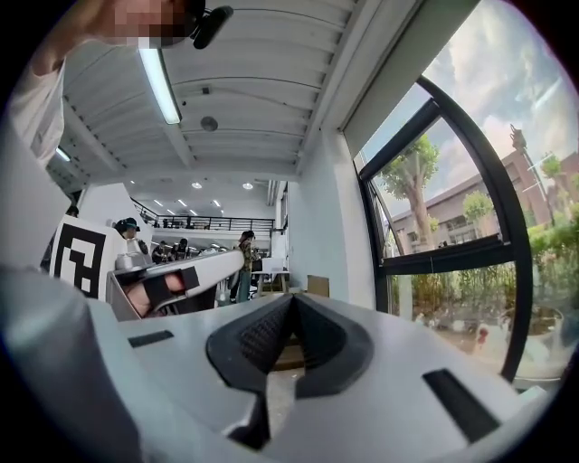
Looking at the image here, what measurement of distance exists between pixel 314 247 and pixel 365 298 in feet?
2.76

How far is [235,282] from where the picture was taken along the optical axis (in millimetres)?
2443

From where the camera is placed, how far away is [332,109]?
3.759 ft

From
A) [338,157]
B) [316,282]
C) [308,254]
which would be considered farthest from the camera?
[308,254]

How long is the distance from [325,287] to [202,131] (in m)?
2.56

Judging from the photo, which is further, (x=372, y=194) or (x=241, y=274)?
(x=241, y=274)

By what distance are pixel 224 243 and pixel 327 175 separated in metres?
6.74

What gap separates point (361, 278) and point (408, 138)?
3.425 ft

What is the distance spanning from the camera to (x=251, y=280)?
2.59 metres

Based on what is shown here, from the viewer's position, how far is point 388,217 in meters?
0.96

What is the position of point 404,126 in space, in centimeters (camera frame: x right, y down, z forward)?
(76.3, -70.2, 64.4)

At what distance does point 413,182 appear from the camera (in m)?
0.71

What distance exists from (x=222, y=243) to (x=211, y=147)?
224.95 inches

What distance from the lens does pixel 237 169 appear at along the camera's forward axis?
2123 millimetres

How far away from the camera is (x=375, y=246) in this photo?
980mm

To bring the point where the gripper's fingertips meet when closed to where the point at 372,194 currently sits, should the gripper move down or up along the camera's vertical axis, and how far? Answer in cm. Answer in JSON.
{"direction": "up", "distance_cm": 34.7}

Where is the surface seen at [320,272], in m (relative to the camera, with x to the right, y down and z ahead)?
(0.289, 0.470, 1.398)

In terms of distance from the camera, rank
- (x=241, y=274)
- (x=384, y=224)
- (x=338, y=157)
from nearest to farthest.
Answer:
(x=384, y=224) < (x=338, y=157) < (x=241, y=274)

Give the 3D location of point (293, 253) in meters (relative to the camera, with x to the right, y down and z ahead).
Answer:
(0.003, 0.516, 2.760)

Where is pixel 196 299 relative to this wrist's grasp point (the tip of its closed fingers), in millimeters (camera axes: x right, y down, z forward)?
(-103, 28, 19)

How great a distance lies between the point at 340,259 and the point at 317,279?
57.2 cm

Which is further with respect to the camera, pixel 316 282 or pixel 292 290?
pixel 292 290

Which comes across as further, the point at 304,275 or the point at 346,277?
the point at 304,275

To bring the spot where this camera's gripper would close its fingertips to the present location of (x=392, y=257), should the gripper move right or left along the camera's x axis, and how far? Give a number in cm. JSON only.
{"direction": "right", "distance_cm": 70.3}

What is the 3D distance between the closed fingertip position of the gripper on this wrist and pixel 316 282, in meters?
1.53

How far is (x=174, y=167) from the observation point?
6.249ft

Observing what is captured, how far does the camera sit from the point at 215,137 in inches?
65.28
